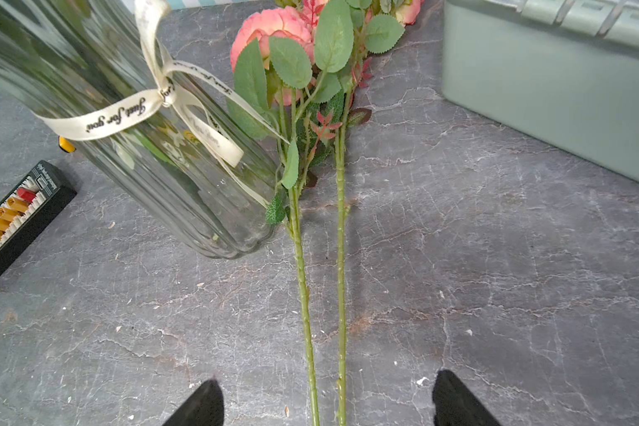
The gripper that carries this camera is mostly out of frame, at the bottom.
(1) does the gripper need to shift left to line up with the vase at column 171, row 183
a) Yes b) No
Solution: a
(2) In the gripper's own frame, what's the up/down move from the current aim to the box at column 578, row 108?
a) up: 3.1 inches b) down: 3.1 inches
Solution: a
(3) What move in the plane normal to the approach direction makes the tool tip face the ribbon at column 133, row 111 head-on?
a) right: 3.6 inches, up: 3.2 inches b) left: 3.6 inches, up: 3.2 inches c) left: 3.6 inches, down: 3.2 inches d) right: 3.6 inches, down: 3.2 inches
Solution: b
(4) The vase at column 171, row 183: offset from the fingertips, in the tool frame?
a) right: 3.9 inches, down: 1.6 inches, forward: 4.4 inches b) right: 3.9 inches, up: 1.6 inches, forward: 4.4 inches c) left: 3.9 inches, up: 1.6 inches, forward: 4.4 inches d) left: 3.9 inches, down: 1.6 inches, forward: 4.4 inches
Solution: c
